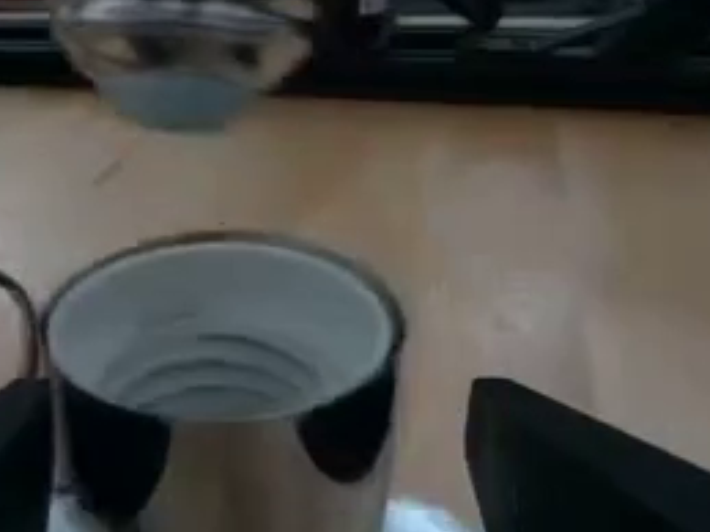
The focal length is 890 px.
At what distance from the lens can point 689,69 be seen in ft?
1.39

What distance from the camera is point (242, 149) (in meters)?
0.38

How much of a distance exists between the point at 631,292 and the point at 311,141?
0.532 ft

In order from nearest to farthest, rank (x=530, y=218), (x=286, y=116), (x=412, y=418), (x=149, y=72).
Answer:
(x=149, y=72)
(x=412, y=418)
(x=530, y=218)
(x=286, y=116)

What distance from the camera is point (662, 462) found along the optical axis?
85mm

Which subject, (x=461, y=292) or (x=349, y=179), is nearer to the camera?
(x=461, y=292)

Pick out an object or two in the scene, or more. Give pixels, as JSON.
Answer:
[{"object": "chrome socket", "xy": [223, 437]}]

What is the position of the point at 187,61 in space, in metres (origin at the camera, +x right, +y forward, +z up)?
(-0.015, 0.080, 0.019)

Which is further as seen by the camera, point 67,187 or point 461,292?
point 67,187

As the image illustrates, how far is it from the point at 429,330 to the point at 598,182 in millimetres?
133

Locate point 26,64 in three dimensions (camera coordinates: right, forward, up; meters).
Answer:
(-0.179, 0.460, 0.110)

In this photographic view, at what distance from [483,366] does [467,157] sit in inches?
6.03

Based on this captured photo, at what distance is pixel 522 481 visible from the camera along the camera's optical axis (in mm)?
93

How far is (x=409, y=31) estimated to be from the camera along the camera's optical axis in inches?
18.58

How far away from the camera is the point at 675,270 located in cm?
29.3

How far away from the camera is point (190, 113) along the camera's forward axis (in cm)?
8.6

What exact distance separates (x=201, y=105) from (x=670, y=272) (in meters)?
0.23

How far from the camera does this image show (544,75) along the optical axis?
1.403 ft
